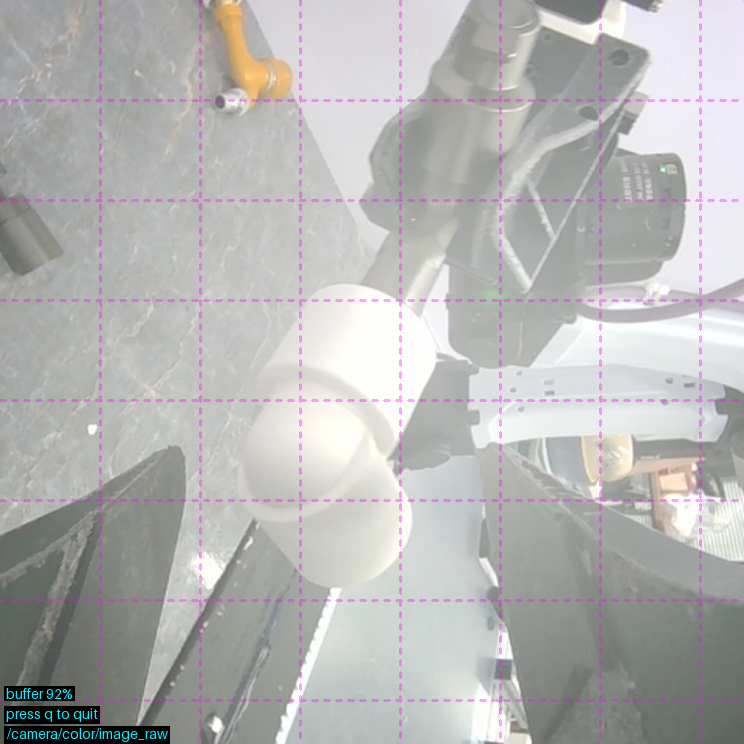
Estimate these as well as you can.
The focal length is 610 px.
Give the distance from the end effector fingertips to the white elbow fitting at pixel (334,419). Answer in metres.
roughly 0.023 m
